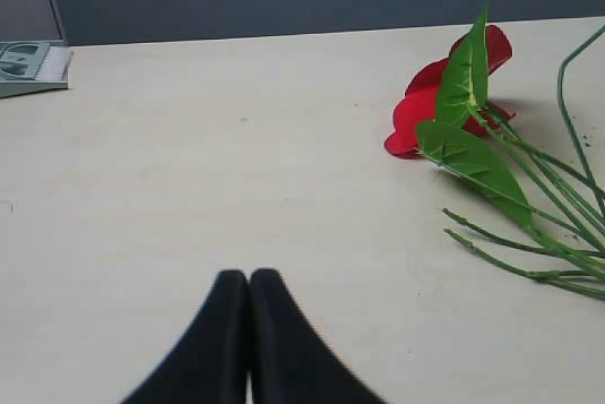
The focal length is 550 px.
> how much to nudge the hand left or right for the red flower near (447, 92)
Report lengths in metres. Tell me briefly.
Approximately 0.145 meters right.
> How far past the fingertips, in the pointing direction, is the red flower near (447, 92) (metres)? Tell me briefly.
About 0.290 meters.
